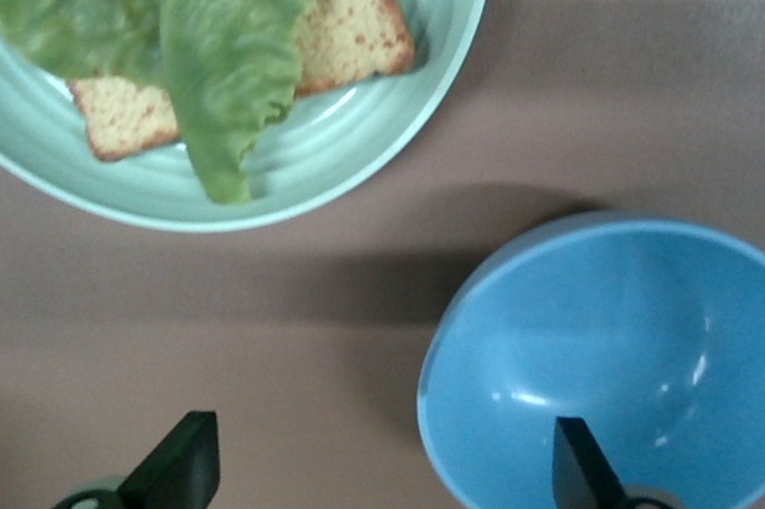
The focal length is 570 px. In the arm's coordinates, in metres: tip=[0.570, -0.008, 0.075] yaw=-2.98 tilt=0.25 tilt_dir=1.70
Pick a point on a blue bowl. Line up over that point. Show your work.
Blue bowl: at (624, 367)
Spot straight below the gripper: (399, 313)
Gap right in the image ≈ 0.095 m
Gap up in the image ≈ -0.023 m
Image right, in the arm's axes = (cos(yaw), sin(yaw)) = (cos(-2.98), sin(-2.98)) = (-0.987, -0.161)
Image up, in the arm's axes = (-sin(yaw), cos(yaw)) = (0.161, -0.987)
Move = gap right × image right + gap up × image up = 0.095 × (-0.987, -0.161) + (-0.023) × (0.161, -0.987) = (-0.097, 0.007) m
Goal = tip + move = (0.570, -0.008) + (-0.097, 0.007) = (0.473, -0.001) m
Distance to move = √((-0.097)² + 0.007²) = 0.097 m
Lined up before the move (within 0.02 m)? 0.097 ≥ 0.02, so no
